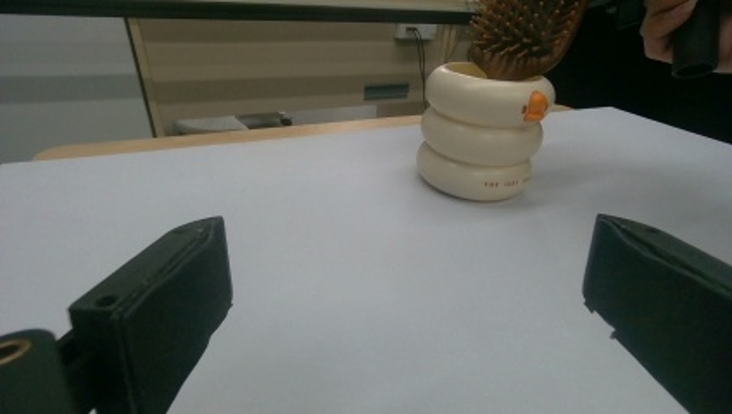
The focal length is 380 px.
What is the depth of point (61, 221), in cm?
25.9
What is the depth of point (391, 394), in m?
0.164
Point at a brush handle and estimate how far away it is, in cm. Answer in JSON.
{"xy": [694, 38], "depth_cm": 25.9}
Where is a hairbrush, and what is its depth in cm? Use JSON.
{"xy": [525, 28], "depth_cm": 28.8}
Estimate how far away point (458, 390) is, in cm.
16.7
